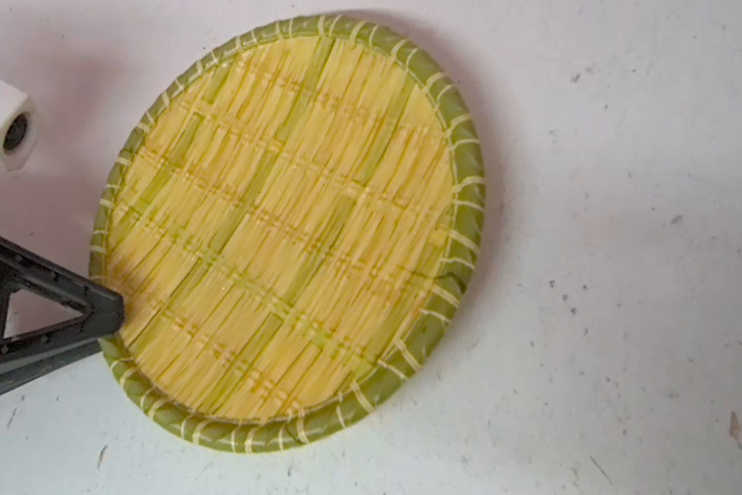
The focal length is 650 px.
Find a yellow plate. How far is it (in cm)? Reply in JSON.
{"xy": [285, 244], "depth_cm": 28.5}
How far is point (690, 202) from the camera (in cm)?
21.7
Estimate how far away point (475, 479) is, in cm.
22.3
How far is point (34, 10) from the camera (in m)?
0.459
